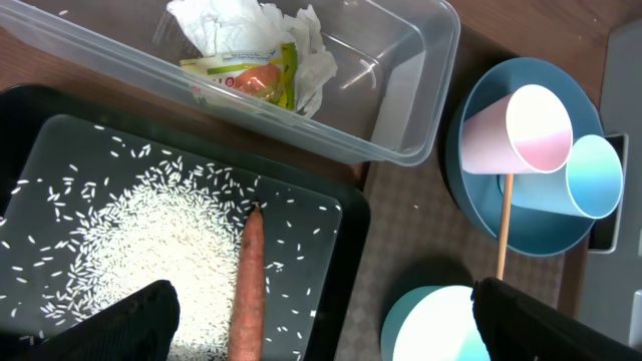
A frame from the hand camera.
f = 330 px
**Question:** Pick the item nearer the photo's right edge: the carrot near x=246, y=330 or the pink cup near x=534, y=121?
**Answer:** the pink cup

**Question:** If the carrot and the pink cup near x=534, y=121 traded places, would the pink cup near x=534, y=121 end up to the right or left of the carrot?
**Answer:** left

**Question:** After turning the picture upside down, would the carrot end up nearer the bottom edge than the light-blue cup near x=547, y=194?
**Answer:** no

